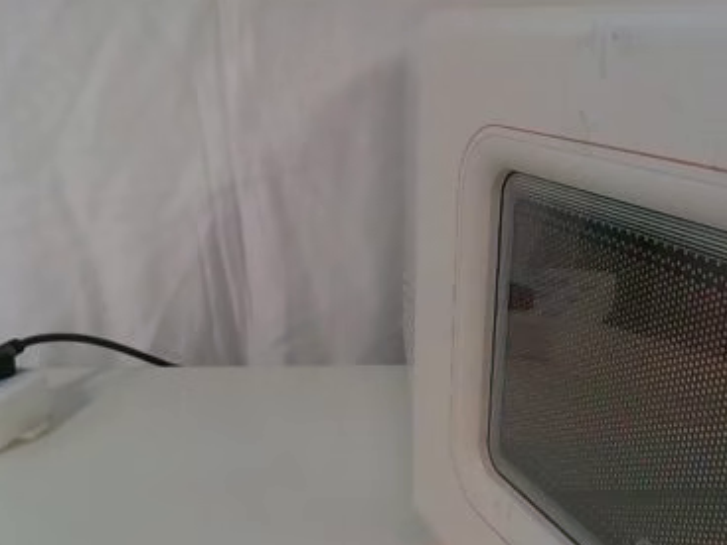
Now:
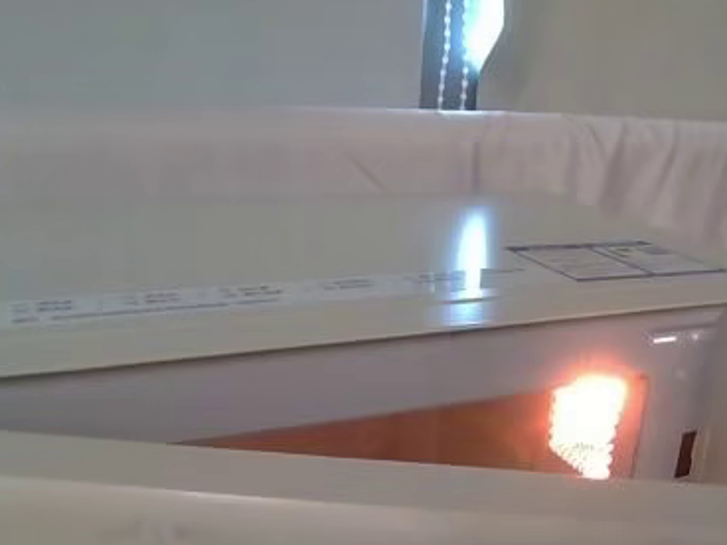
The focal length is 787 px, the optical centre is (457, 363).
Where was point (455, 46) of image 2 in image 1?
out of view
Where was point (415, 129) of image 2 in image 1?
out of view
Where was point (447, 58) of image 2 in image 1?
out of view
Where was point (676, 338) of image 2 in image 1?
out of view
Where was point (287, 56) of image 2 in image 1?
out of view
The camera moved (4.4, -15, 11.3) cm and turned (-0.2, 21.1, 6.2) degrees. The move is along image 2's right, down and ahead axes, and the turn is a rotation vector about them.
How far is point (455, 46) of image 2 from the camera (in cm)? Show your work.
In image 1: out of view, so can't triangulate
Depth by eye ~ 80.9 cm
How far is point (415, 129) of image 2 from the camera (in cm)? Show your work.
In image 1: out of view, so can't triangulate
Depth by eye ~ 57.8 cm
